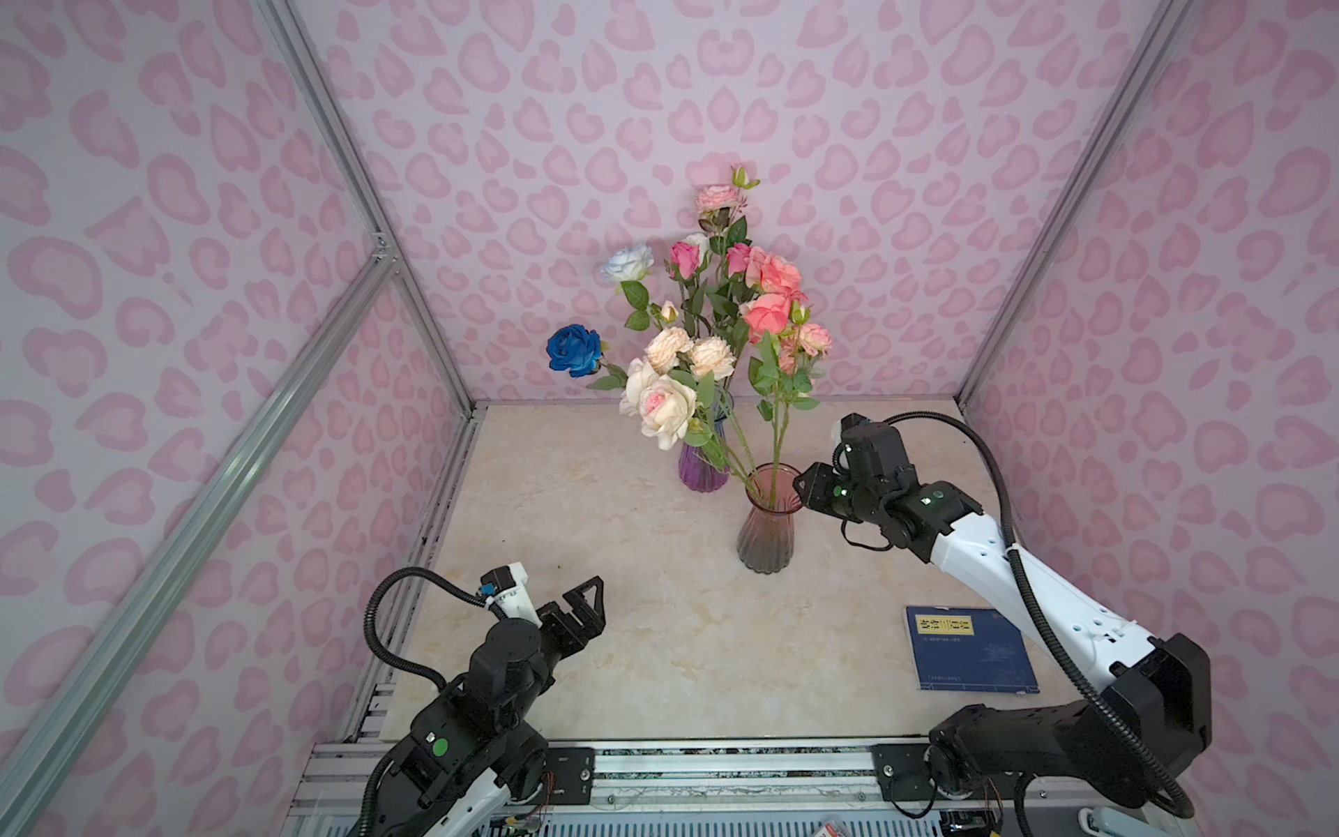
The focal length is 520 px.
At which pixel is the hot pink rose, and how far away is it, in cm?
(736, 257), 82.8 cm
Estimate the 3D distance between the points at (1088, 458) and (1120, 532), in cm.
13.7
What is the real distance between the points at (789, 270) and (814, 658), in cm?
61.4
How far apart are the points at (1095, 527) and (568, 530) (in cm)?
94.3
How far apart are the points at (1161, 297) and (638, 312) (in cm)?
77.5
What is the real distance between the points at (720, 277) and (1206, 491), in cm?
75.2
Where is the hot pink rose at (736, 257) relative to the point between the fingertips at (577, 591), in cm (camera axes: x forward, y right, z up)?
7.1, 23.7, 51.1
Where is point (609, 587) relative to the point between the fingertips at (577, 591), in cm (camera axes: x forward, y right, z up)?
19.1, 1.8, -4.6
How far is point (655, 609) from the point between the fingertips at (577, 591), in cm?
20.2
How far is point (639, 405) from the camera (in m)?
0.650
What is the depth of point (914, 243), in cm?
98.0
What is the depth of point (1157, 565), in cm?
77.1
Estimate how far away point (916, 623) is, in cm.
87.8
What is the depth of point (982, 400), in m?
1.217
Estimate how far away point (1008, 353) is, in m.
1.117
